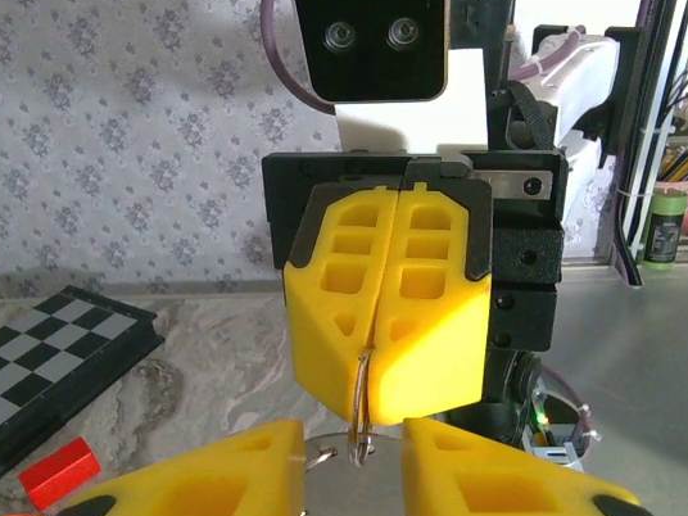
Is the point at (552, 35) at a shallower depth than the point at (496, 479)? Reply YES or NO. NO
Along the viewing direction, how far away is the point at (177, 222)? As far as I can tell, the point at (177, 222) is 77.7cm from the camera.
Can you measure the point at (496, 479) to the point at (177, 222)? The distance of the point at (496, 479) from the point at (177, 222) is about 76.4cm.
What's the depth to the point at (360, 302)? Along the camera's viewing axis, the point at (360, 302) is 11.5cm out.
